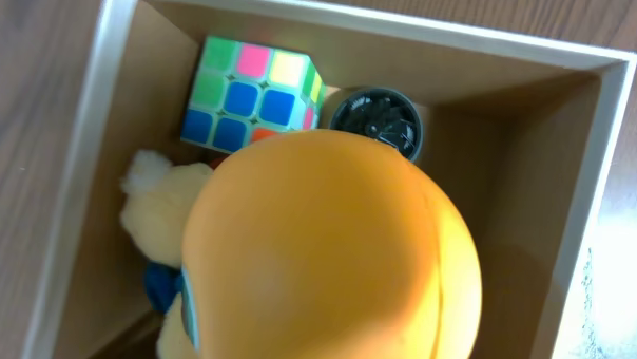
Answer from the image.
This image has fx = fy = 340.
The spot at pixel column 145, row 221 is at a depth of 0.150m.
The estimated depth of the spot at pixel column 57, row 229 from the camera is 0.138m.
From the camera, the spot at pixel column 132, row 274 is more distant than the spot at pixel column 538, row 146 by 0.041m.
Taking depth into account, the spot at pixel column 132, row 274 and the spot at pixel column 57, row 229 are 0.056m apart.
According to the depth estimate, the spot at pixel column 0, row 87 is 0.269m from the camera.
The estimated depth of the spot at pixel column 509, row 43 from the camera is 0.107m.
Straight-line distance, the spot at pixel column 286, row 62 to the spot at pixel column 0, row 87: 0.260m.
